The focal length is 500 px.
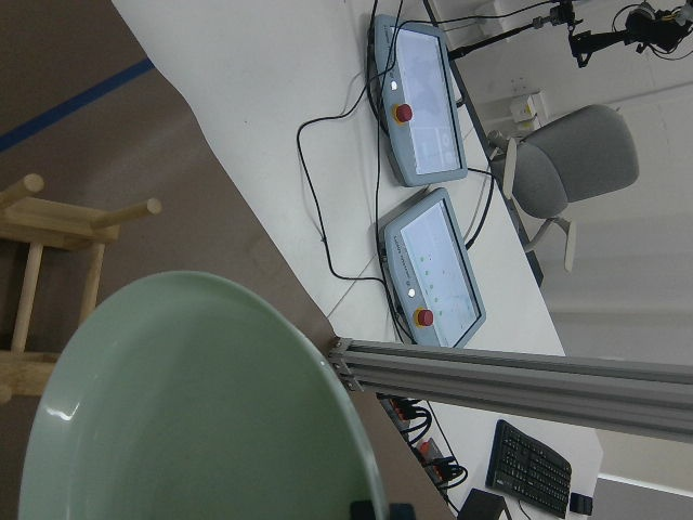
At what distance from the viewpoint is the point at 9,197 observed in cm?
30.8

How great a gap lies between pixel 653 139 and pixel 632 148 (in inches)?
24.50

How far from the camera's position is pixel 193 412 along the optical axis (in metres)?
0.222

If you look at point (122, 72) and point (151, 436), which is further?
point (122, 72)

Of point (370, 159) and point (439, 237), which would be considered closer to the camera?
point (370, 159)

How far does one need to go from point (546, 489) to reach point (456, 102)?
2.963ft

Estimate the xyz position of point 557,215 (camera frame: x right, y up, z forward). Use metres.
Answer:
(0.779, 0.178, 1.869)

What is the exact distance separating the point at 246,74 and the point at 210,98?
0.071m

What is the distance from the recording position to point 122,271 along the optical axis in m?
0.442

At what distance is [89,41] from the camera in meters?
0.430

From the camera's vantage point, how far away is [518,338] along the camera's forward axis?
1.211 metres

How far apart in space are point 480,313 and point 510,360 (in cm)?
57.8

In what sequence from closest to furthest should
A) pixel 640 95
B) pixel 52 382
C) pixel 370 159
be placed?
pixel 52 382 < pixel 370 159 < pixel 640 95

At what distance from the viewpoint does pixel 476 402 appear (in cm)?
49.0

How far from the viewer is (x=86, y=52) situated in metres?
0.428

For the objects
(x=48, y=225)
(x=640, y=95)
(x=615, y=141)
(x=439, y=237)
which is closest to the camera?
(x=48, y=225)

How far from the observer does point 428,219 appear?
0.914 m

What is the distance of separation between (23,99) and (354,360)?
1.324 ft

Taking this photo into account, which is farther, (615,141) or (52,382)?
(615,141)

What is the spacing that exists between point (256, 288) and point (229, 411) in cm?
33.5

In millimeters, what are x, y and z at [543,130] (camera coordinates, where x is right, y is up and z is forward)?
(626, 423, 1608)

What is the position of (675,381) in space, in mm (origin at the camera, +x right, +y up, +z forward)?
(242, -88, 370)

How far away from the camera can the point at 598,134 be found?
1.553 metres
